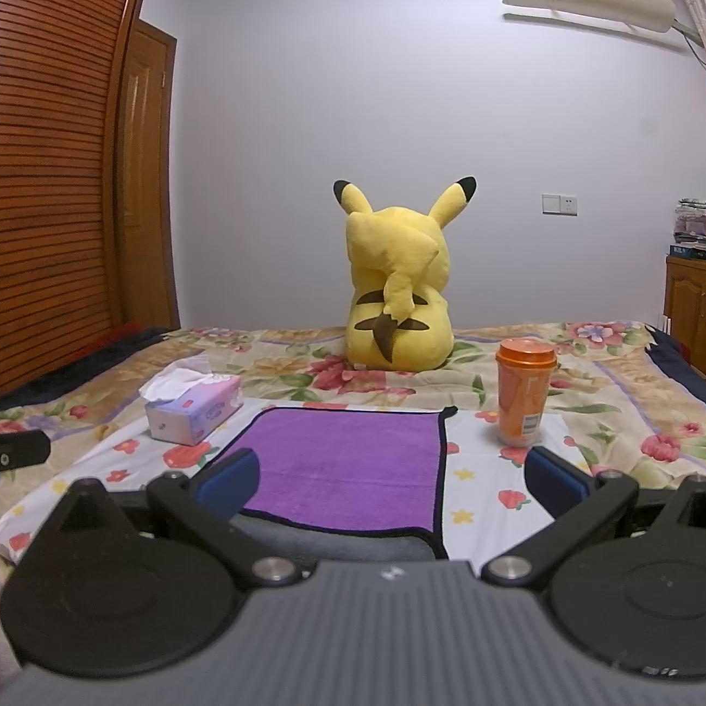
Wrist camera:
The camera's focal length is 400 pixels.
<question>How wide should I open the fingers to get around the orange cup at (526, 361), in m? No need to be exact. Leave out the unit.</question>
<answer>0.06</answer>
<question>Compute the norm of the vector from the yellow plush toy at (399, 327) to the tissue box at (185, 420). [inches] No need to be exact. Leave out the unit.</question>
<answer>18</answer>
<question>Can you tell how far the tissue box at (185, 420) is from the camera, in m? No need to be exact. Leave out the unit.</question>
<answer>0.50</answer>
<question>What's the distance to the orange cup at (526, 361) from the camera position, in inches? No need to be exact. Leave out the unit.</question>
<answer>19</answer>
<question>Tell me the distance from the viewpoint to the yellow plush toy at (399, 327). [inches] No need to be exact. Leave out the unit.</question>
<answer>32</answer>
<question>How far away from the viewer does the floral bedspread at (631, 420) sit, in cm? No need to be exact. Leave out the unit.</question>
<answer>58</answer>
